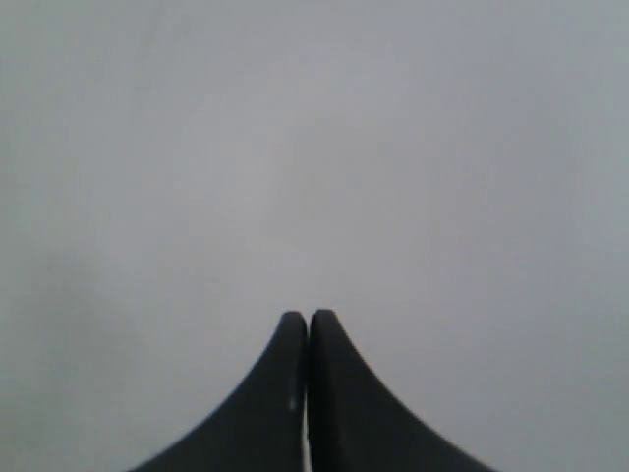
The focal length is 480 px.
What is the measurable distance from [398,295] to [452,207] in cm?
13.8

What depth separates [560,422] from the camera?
0.632m

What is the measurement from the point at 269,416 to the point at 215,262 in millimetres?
621

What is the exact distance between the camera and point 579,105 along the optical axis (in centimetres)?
64.6

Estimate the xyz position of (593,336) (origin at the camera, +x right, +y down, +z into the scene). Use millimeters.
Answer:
(360, 155, 628)

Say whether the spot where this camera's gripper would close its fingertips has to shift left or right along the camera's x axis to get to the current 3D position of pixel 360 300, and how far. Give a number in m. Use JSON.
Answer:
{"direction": "right", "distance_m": 0.066}

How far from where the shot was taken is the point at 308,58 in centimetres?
67.5

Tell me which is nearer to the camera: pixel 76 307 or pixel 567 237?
pixel 567 237

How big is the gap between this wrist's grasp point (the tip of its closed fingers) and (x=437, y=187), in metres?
0.564

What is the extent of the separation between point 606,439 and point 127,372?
643 millimetres

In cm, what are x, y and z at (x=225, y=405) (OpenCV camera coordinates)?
(-1.4, 3.0, 7.6)

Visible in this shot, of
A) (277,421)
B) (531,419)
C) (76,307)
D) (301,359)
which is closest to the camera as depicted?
(277,421)

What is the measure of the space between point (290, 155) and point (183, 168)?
15.3 cm

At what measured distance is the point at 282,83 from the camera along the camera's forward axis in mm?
676

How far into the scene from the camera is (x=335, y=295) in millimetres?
665

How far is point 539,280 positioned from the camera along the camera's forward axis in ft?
2.098

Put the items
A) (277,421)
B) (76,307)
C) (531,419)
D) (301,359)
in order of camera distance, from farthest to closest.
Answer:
(76,307) > (531,419) > (301,359) > (277,421)

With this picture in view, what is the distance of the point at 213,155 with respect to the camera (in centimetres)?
68.1

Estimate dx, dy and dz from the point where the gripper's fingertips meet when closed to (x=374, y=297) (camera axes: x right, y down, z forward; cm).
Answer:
(8.6, 8.0, 54.0)

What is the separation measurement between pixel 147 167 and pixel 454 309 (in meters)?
0.466

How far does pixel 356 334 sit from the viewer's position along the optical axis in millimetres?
660

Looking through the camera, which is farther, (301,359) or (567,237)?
(567,237)

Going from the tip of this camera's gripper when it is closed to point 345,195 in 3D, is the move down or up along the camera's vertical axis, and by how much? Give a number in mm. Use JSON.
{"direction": "up", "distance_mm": 60}

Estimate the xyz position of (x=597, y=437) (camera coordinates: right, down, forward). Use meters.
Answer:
(0.367, 0.285, 0.629)

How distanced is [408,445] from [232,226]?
625mm

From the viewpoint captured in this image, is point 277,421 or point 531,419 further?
point 531,419

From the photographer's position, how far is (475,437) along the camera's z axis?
2.093 ft
